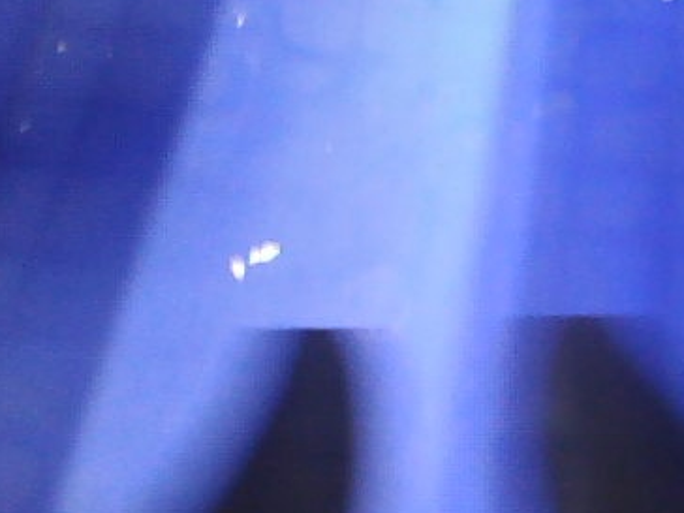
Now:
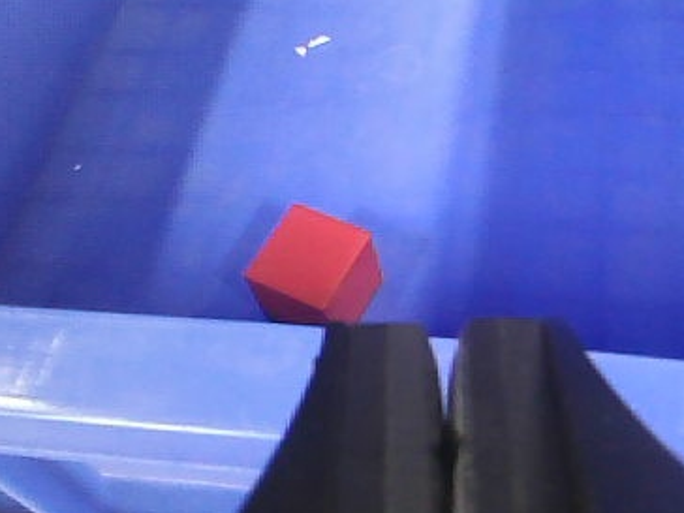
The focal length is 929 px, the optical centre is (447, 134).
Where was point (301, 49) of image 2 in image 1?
[238, 267]
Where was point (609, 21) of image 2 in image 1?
[669, 251]
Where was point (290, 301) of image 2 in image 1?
out of view
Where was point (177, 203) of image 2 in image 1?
out of view
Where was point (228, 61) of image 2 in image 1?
[134, 278]
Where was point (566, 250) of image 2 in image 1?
out of view
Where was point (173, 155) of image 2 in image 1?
[50, 449]
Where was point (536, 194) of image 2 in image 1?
out of view
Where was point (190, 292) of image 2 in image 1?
out of view
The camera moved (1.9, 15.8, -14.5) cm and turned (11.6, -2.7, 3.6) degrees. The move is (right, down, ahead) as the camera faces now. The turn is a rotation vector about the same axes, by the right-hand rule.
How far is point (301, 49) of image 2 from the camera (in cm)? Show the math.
In image 1: (238, 267)
Lens distortion: small
Without the rotation = (238, 267) rotated by (-11.6, 2.7, -3.6) degrees = (289, 478)
Parallax in y = 478 − 49 = 429 px
Pixels from centre = 478 − 134 = 344 px
Depth = (focal length × move down − pixels from centre × move ahead) ÷ parallax = (929 × 15.8 − 344 × (-14.5)) ÷ 429 = (14678.2 − (-4988)) ÷ 429 = 19666.2 ÷ 429 = 45.8 cm
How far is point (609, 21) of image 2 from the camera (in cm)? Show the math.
In image 1: (669, 251)
Lens distortion: small
Without the rotation = (669, 251) rotated by (-11.6, 2.7, -3.6) degrees = (741, 436)
Parallax in y = 436 − 21 = 415 px
Pixels from centre = 436 − 134 = 302 px
Depth = (focal length × move down − pixels from centre × move ahead) ÷ parallax = (929 × 15.8 − 302 × (-14.5)) ÷ 415 = (14678.2 − (-4379)) ÷ 415 = 19057.2 ÷ 415 = 45.9 cm
